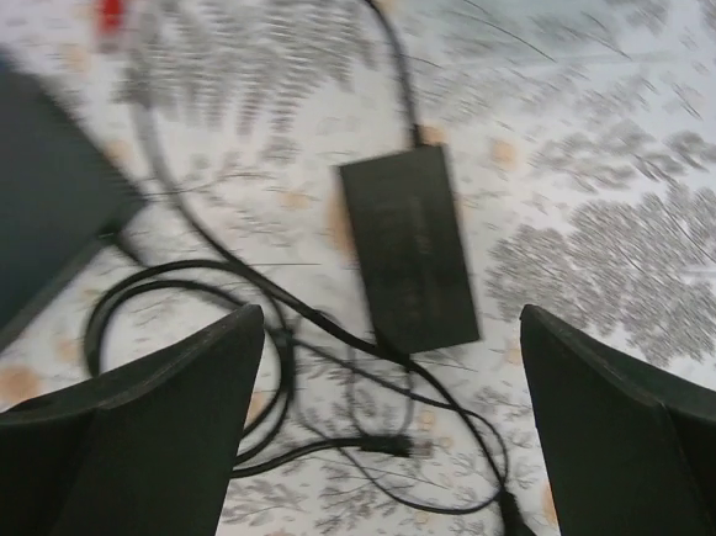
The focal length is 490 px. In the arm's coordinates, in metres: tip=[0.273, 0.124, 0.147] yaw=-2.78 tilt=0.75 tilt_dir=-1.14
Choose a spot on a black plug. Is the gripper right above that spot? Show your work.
Black plug: pixel (515, 526)
Going straight down, the gripper lands at: (406, 269)
Offset right in the picture ≈ 0.067 m
Offset up in the picture ≈ -0.170 m
Picture right, in the arm's axes = (cos(yaw), sin(yaw)) = (cos(-2.78), sin(-2.78)) = (-0.935, -0.354)
Picture up, in the arm's axes = (-sin(yaw), cos(yaw)) = (0.354, -0.935)
Move = offset right × picture right + offset up × picture up = 0.067 × (-0.935, -0.354) + (-0.170) × (0.354, -0.935) = (-0.123, 0.135) m
Goal = tip + move = (0.273, 0.124) + (-0.123, 0.135) = (0.150, 0.259) m
Length of the move = √((-0.123)² + 0.135²) = 0.183 m
Lined up (within 0.02 m)? 0.183 ≥ 0.02, so no
